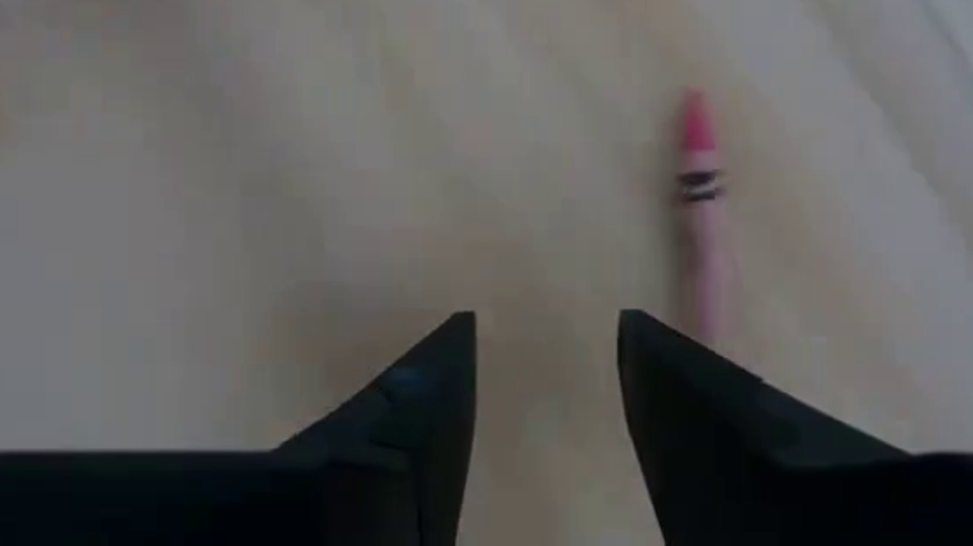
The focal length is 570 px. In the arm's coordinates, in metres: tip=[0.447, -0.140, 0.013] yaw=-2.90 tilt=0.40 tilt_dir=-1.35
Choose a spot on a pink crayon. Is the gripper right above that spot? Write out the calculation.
Pink crayon: pixel (698, 217)
Where the gripper would land: (545, 324)
Offset right in the image ≈ 0.032 m
Offset up in the image ≈ 0.023 m
Image right, in the arm's axes = (cos(yaw), sin(yaw)) = (cos(-2.90), sin(-2.90)) = (-0.971, -0.239)
Image up, in the arm's axes = (-sin(yaw), cos(yaw)) = (0.239, -0.971)
Move = offset right · image right + offset up · image up = 0.032 · (-0.971, -0.239) + 0.023 · (0.239, -0.971) = (-0.026, -0.030) m
Goal = tip + move = (0.447, -0.140) + (-0.026, -0.030) = (0.421, -0.170) m
Length of the move = √((-0.026)² + (-0.030)²) = 0.040 m
Lined up (within 0.02 m)? 0.040 ≥ 0.02, so no
